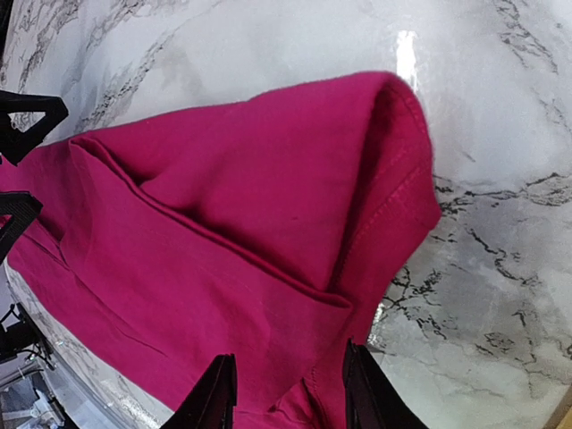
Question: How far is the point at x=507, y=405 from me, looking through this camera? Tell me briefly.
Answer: Its depth is about 4 inches.

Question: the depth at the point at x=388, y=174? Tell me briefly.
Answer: Estimated at 4 inches.

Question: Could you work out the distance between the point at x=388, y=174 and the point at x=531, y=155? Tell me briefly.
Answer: Estimated: 2 inches.

